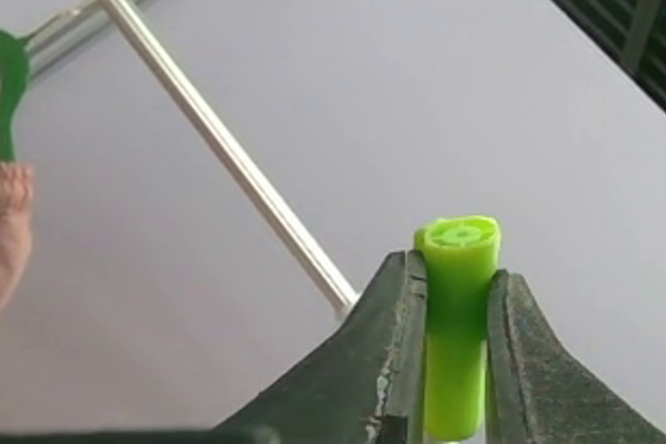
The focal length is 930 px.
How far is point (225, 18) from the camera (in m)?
1.02
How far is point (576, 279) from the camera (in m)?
0.91
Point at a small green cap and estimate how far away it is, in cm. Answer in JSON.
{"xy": [455, 244], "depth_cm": 13.6}
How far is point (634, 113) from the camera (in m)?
0.98
